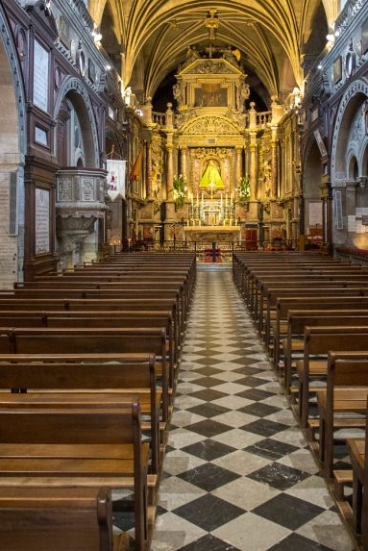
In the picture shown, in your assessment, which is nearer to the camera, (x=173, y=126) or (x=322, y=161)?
(x=322, y=161)

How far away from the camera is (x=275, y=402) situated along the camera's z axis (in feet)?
19.5

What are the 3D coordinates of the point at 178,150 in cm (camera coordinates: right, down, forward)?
(-31, -717, 3224)

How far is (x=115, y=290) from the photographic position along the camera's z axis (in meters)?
8.00

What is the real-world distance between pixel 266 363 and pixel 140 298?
182 cm

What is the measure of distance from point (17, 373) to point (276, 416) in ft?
8.95

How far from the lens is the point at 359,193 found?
641 inches

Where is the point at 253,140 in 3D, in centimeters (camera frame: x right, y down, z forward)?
(389, -758, 3146)

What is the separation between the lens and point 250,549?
332 cm

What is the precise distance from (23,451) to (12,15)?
887cm

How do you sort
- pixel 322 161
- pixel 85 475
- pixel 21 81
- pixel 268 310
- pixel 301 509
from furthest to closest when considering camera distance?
pixel 322 161 → pixel 21 81 → pixel 268 310 → pixel 301 509 → pixel 85 475

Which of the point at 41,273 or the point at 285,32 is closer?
the point at 41,273

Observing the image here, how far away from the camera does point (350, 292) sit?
283 inches

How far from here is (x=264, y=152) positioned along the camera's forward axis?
31.4m

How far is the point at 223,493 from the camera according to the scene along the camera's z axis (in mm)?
3979

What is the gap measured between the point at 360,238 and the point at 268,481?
12.1 metres

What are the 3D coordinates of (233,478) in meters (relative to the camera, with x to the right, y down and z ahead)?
(0.35, 1.39, 4.20)

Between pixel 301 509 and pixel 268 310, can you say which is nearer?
pixel 301 509

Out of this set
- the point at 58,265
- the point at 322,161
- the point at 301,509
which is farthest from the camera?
the point at 322,161

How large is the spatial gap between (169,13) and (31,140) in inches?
700

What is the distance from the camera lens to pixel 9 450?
134 inches

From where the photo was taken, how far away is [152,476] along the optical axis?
11.7 ft

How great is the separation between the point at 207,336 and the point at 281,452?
15.3 feet
